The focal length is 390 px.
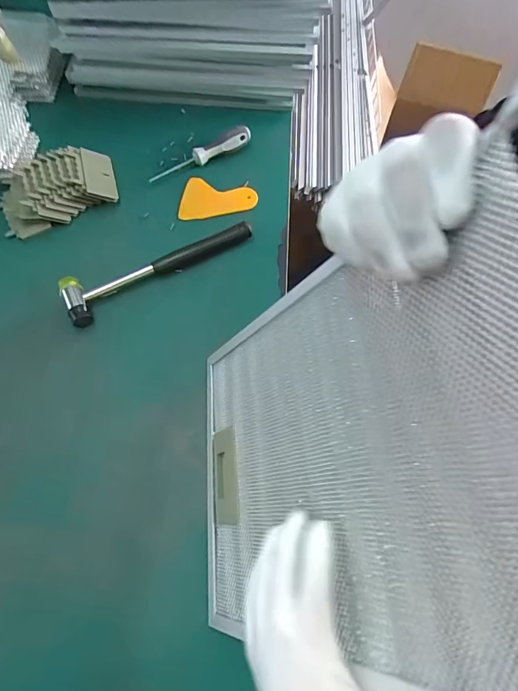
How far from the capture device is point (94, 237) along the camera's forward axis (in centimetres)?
51.9

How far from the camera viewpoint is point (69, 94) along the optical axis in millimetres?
603

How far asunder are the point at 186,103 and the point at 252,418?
0.500m

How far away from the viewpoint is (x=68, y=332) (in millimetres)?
453

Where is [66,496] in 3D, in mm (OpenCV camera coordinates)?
(-206, 162, 420)

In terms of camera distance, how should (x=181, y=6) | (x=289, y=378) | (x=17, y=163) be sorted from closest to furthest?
1. (x=289, y=378)
2. (x=181, y=6)
3. (x=17, y=163)

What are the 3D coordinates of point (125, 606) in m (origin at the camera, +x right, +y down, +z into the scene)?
(-0.131, 0.255, 0.384)

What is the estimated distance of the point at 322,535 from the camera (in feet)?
0.829

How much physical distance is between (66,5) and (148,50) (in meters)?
0.099

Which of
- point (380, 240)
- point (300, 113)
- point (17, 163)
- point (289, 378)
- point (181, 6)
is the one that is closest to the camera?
point (380, 240)

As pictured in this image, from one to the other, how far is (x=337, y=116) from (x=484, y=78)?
1.540 feet

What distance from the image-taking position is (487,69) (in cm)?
106.9

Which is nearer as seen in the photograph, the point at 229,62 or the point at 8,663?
the point at 8,663

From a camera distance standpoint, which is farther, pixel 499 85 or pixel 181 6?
pixel 499 85

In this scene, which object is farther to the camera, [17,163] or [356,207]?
[17,163]

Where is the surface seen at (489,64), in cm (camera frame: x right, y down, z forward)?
(62.2, -75.8, 105.8)

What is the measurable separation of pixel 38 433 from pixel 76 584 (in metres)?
0.158

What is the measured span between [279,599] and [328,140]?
1074 millimetres

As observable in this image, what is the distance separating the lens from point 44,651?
35.1 centimetres

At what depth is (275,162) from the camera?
58.6 centimetres

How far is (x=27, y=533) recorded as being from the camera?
39.9 centimetres

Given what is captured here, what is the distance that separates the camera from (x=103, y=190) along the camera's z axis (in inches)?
20.26

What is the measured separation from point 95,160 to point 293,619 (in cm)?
56.8
